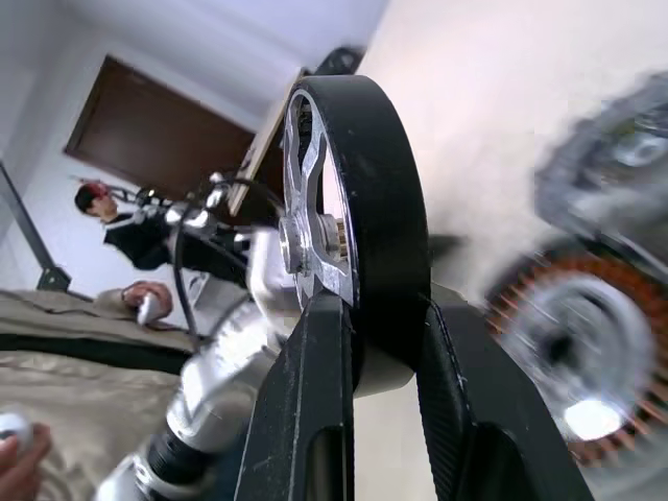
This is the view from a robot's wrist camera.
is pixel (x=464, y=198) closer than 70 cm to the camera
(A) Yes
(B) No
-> A
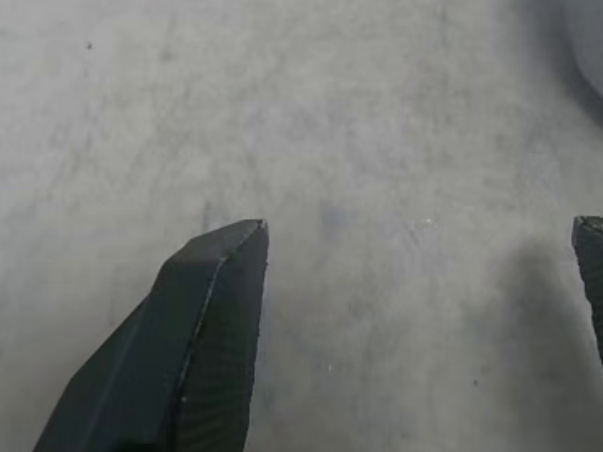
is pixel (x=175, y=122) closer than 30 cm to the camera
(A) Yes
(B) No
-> A
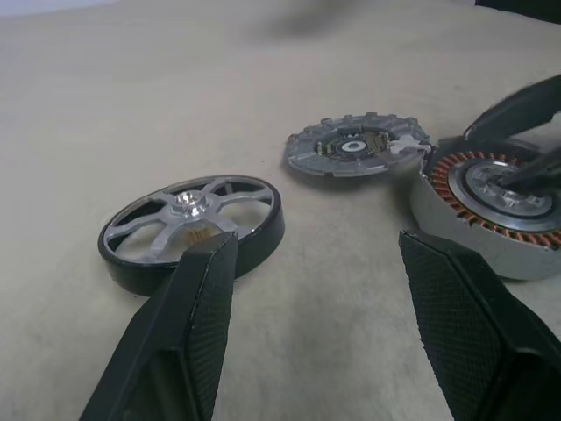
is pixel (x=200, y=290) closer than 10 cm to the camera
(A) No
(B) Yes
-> B
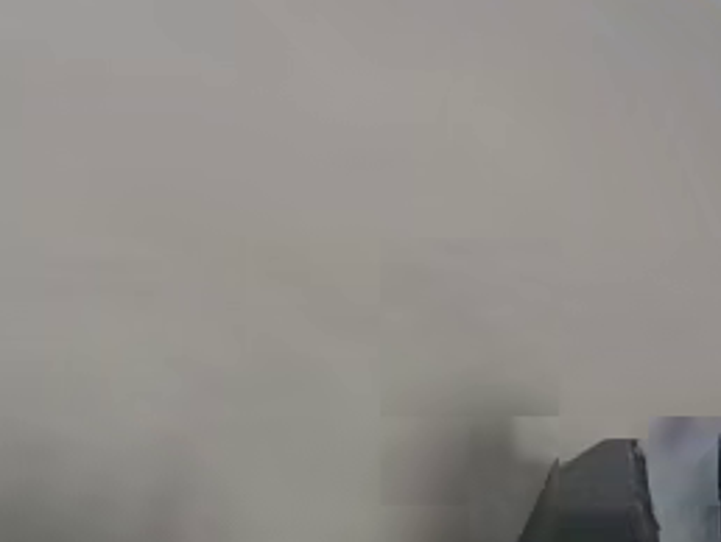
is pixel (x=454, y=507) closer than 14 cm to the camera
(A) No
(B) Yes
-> A
